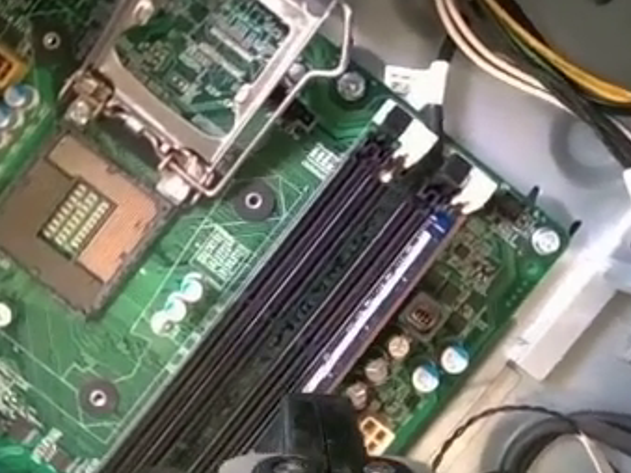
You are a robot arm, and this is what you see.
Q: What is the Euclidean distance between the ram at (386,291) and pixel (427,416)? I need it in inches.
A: 1.9in
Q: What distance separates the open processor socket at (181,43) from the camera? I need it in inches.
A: 8.2in
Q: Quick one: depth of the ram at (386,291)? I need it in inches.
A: 8.0in
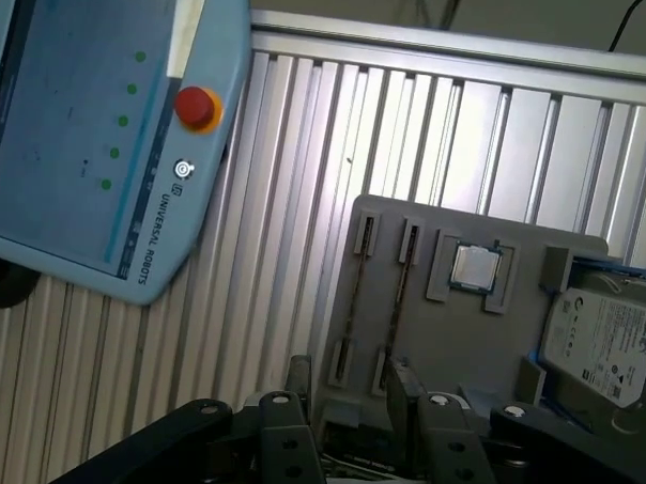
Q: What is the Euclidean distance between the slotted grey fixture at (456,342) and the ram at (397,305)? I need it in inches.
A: 2.3in
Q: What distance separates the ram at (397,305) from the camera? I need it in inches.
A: 13.6in
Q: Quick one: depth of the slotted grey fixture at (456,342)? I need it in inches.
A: 13.7in
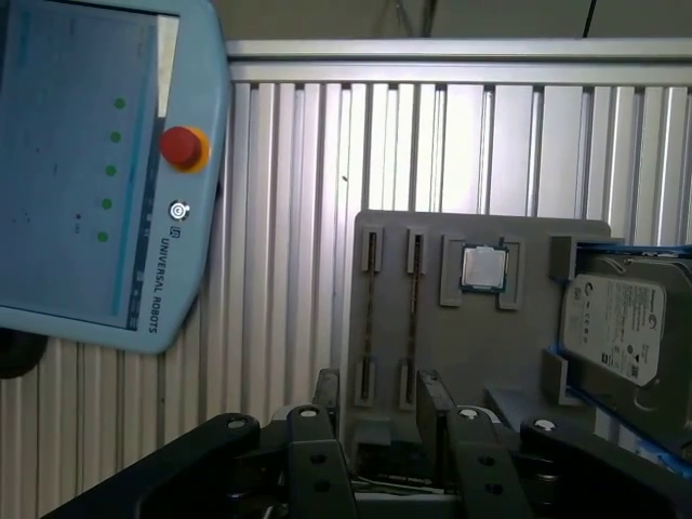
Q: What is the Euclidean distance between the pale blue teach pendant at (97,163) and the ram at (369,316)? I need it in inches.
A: 10.1in
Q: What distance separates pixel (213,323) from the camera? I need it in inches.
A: 14.9in
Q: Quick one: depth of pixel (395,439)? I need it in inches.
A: 13.8in
